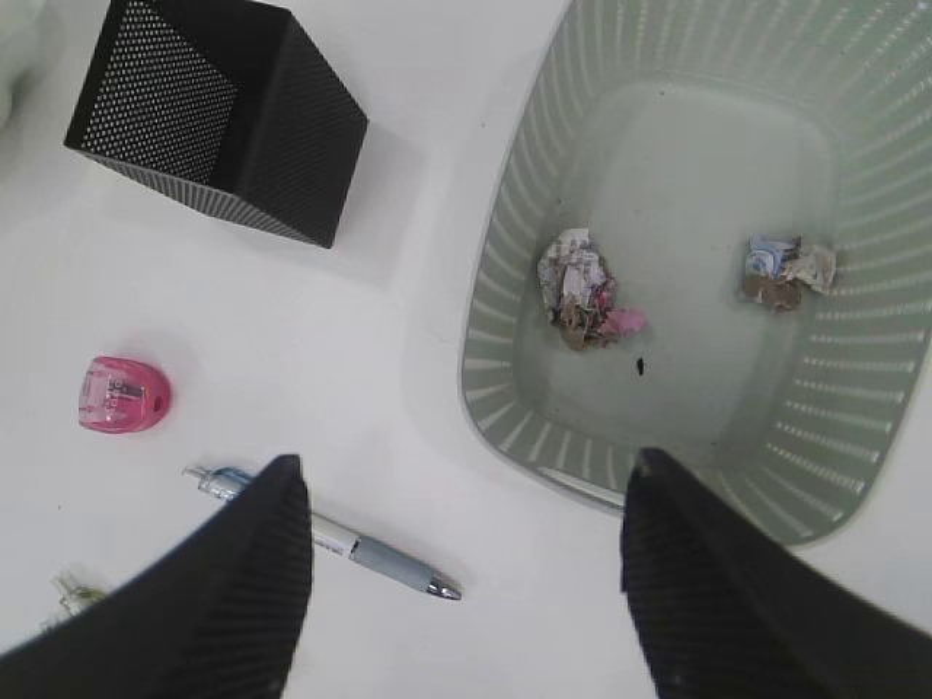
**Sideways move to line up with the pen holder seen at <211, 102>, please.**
left 11.7 cm

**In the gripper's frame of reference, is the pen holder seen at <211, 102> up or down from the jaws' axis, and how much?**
up 2.6 cm

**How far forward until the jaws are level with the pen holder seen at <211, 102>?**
26.8 cm

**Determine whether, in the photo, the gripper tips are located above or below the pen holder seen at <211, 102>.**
below

